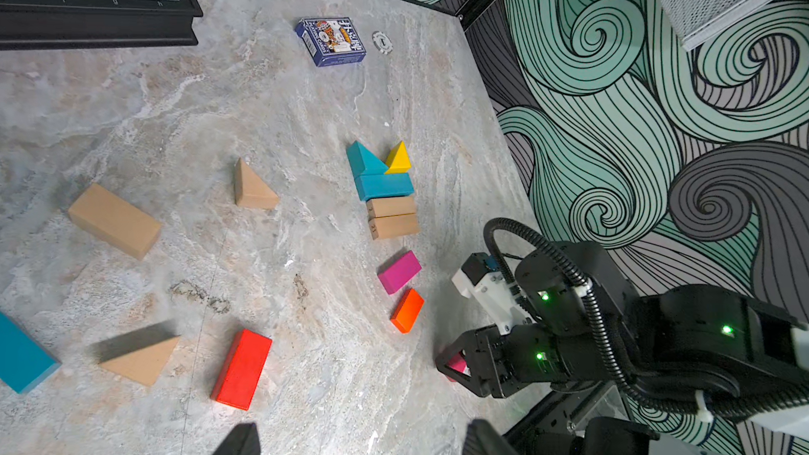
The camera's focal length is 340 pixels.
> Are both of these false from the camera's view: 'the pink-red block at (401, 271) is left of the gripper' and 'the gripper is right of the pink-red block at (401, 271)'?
yes
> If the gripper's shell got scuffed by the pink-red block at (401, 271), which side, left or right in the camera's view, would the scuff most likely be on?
right
